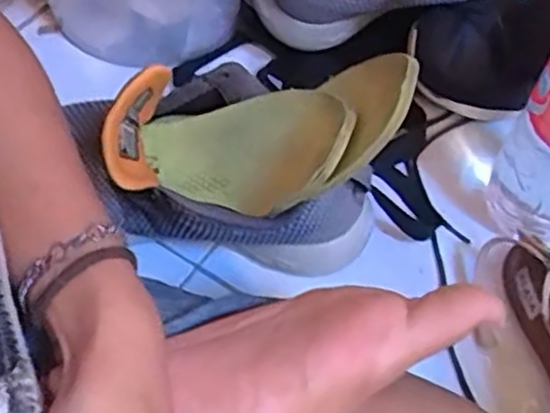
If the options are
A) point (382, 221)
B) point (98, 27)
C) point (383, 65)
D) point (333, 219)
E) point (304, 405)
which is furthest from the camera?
point (98, 27)

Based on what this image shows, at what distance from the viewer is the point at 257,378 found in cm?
32.6

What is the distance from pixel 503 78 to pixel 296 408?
1.142 ft

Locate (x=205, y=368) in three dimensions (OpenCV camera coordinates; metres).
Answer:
(-0.032, 0.076, 0.338)

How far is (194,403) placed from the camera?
0.328 m

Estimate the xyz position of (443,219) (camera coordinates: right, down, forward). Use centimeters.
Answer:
(14.4, 1.0, 58.6)

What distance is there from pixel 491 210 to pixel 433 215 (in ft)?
0.171

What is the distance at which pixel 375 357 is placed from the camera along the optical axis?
0.320 metres

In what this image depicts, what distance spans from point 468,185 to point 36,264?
0.406 meters

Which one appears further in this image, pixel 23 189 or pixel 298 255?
pixel 298 255

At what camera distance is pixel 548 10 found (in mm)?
538

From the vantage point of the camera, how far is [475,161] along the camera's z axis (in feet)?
2.035

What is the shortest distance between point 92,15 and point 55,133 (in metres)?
0.312

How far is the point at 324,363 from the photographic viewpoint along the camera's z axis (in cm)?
31.9

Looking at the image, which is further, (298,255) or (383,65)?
(298,255)

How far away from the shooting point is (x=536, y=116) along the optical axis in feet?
1.555

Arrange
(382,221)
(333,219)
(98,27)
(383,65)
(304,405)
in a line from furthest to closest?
(98,27)
(382,221)
(333,219)
(383,65)
(304,405)

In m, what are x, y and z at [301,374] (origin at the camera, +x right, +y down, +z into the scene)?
(0.013, 0.075, 0.321)

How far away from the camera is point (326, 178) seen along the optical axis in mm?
439

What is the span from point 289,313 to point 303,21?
0.322 m

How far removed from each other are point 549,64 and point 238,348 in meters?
0.275

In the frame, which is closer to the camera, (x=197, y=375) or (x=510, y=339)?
(x=197, y=375)

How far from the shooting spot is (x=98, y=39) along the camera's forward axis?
25.82 inches
